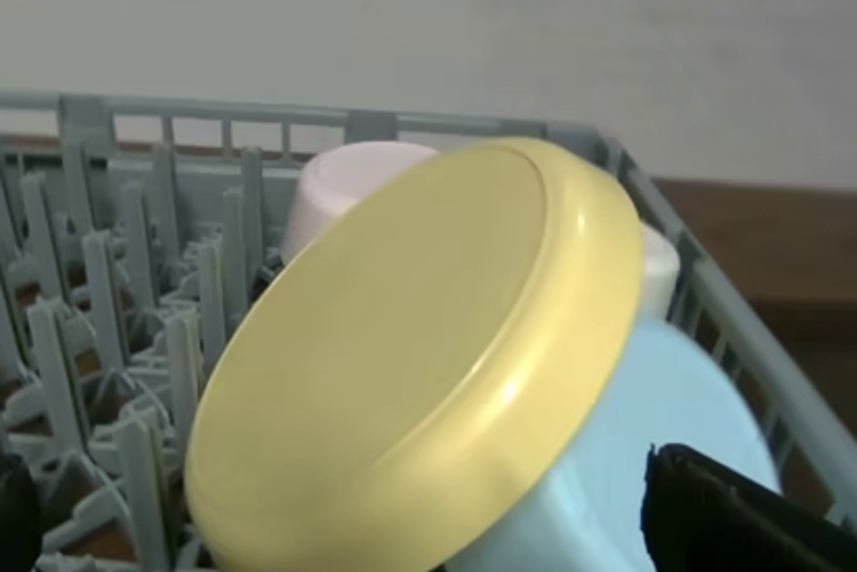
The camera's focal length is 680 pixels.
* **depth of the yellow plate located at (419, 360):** 18 centimeters
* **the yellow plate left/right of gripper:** Right
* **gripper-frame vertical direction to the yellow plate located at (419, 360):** Down
